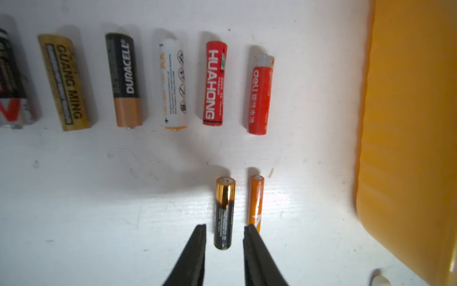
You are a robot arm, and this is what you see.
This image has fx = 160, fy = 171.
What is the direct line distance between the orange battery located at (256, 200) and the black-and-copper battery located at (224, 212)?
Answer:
2.5 centimetres
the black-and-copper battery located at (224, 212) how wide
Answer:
1.3 centimetres
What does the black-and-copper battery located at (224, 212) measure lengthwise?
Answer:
5.0 centimetres
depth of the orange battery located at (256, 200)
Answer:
11.9 centimetres
